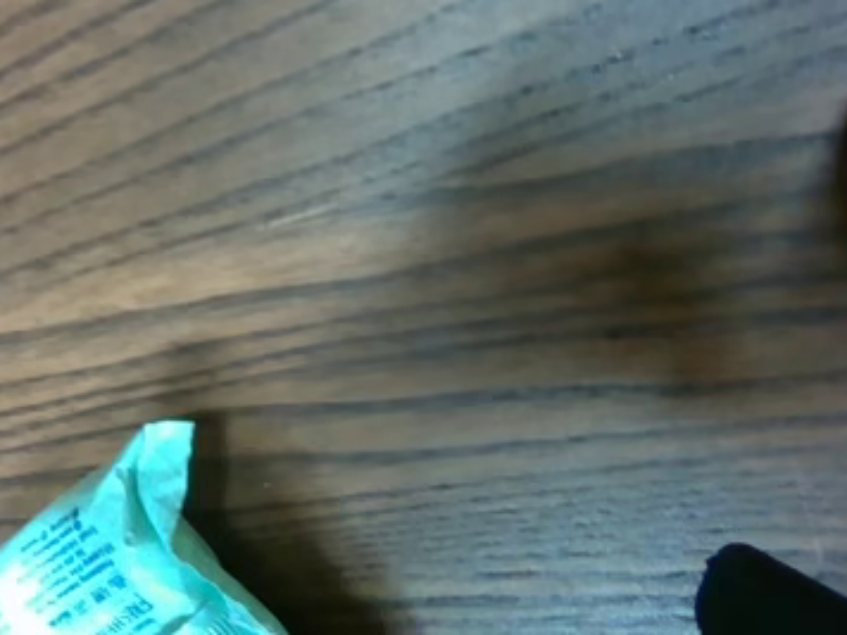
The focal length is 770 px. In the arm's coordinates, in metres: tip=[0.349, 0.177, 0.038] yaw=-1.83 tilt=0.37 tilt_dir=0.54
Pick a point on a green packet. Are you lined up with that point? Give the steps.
Green packet: pixel (98, 631)
Spot straight below the gripper: (403, 448)
Error right in the image ≈ -0.046 m
Error up in the image ≈ -0.028 m
Image right, in the arm's axes = (cos(yaw), sin(yaw)) = (cos(-1.83), sin(-1.83)) = (-0.256, -0.967)
Image up, in the arm's axes = (-sin(yaw), cos(yaw)) = (0.967, -0.256)
Move = error right · image right + error up · image up = -0.046 · (-0.256, -0.967) + (-0.028) · (0.967, -0.256) = (-0.015, 0.052) m
New position = tip + move = (0.349, 0.177) + (-0.015, 0.052) = (0.334, 0.229) m
Distance to move = √((-0.015)² + 0.052²) = 0.054 m
Lined up (within 0.02 m)? 0.054 ≥ 0.02, so no
